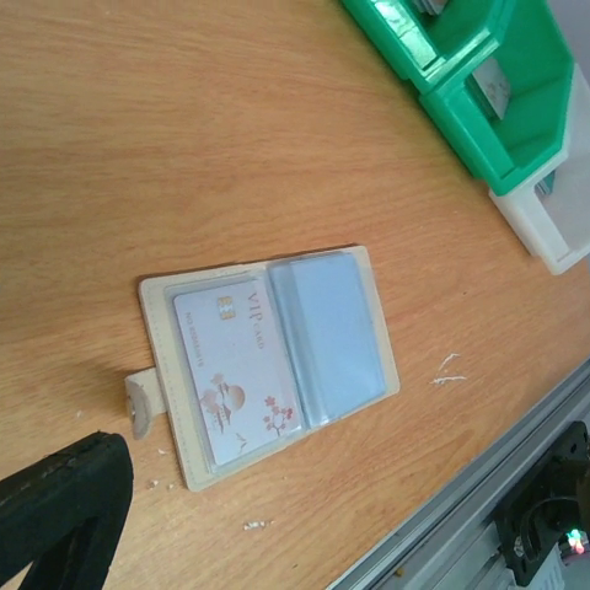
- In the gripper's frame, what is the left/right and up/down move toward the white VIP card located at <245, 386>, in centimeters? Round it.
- Move the gripper 6 cm left and 8 cm down.
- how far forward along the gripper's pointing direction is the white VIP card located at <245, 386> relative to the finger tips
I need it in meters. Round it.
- The white VIP card located at <245, 386>: 0.13 m.
